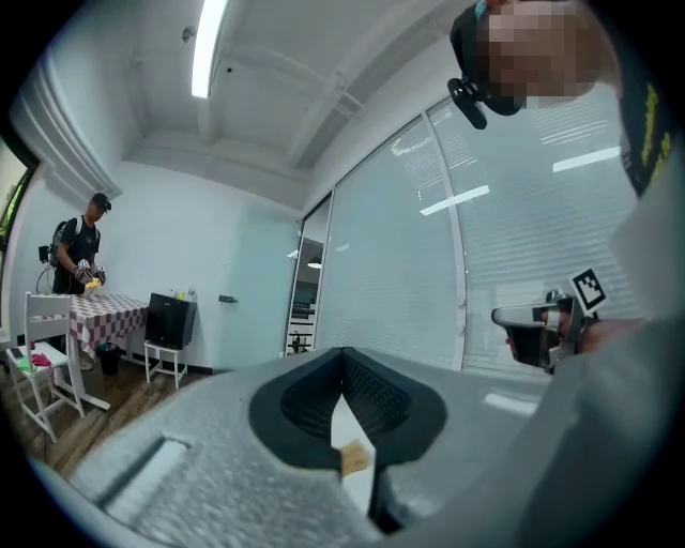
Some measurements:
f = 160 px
From the viewpoint of this photo, pixel (285, 265) is 2.20 metres away.
From the viewpoint of this photo, pixel (419, 311) is 0.64 metres away.
From the viewpoint of this photo, pixel (244, 355) is 1.75 metres away.
From the viewpoint of this photo, pixel (378, 178) is 1.07 metres away.
From the viewpoint of this photo, pixel (446, 294) is 0.55 metres away.
